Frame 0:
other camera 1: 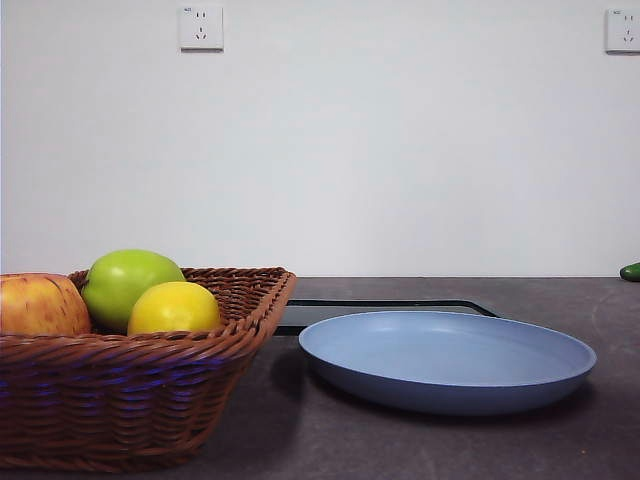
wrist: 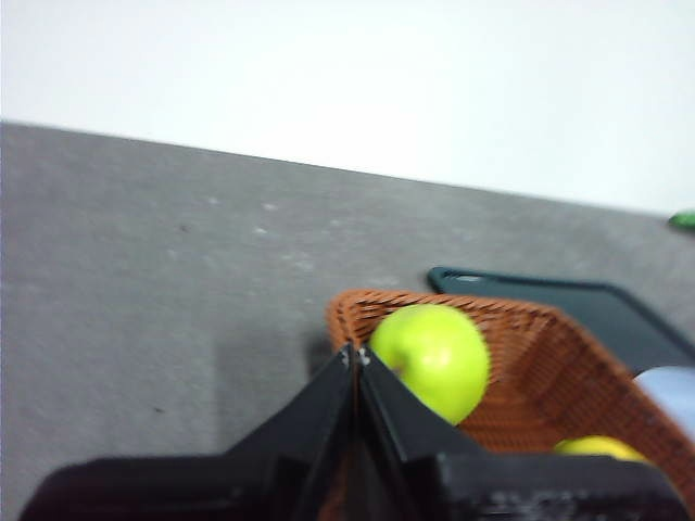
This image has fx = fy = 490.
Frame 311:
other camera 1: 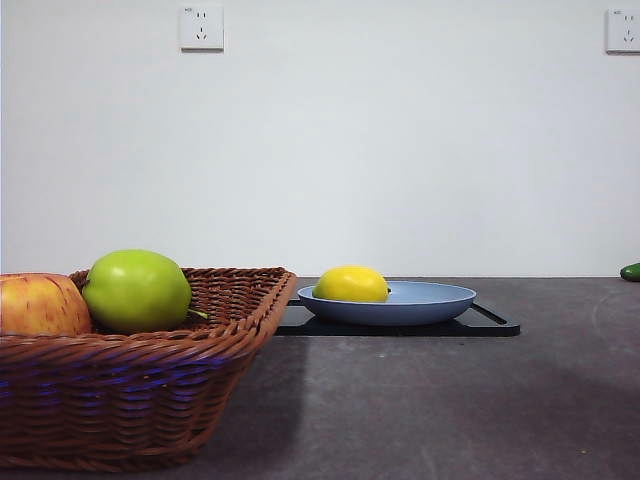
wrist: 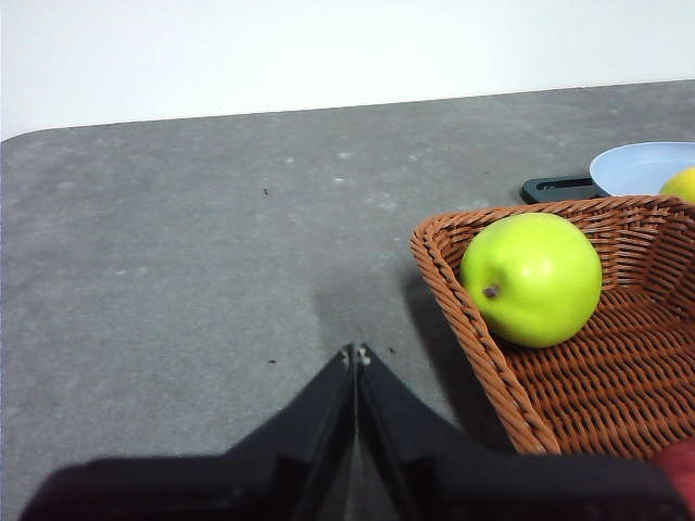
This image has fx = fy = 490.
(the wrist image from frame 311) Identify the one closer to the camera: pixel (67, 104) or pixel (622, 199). Pixel (622, 199), it seems.
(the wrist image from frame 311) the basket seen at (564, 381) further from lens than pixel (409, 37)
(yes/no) No.
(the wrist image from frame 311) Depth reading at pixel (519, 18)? 0.735 meters from the camera.
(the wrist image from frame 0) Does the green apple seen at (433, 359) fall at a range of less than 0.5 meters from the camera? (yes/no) Yes.
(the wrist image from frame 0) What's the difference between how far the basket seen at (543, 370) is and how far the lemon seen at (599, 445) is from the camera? I'd say 0.110 meters.
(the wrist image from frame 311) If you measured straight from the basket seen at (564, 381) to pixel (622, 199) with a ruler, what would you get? Somewhere around 0.141 meters.
